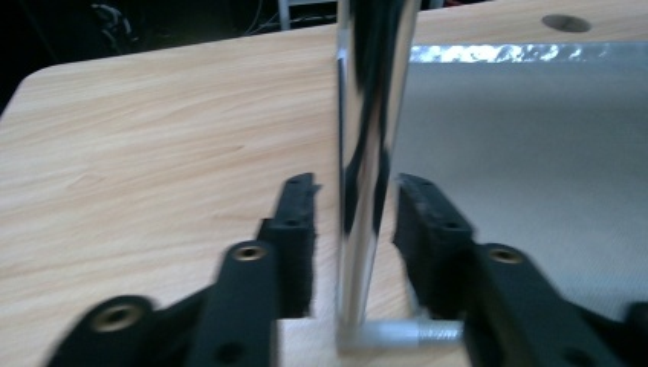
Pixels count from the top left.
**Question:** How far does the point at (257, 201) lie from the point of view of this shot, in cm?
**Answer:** Close to 20.2 centimetres.

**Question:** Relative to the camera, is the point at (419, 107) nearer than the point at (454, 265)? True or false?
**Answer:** False.

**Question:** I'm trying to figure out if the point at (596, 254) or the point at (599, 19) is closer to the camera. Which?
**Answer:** The point at (596, 254) is nearer the lens.

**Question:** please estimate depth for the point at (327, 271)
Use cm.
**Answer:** The depth is 17.1 centimetres.

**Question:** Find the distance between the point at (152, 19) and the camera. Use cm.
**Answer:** It's about 139.9 centimetres away.

